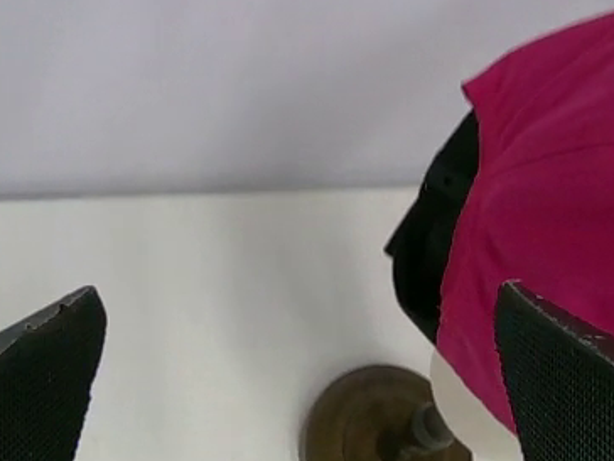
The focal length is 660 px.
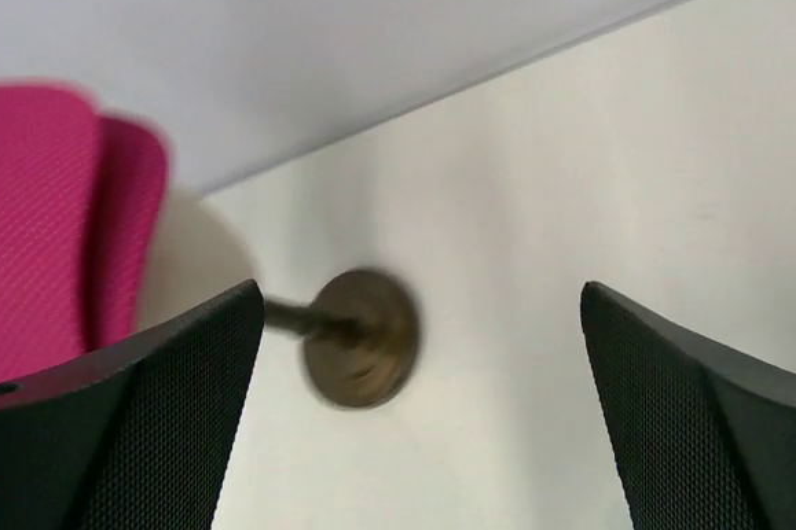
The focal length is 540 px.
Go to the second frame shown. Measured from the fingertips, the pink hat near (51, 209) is 176 millimetres away.
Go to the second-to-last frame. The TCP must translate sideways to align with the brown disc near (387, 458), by 81 millimetres right.
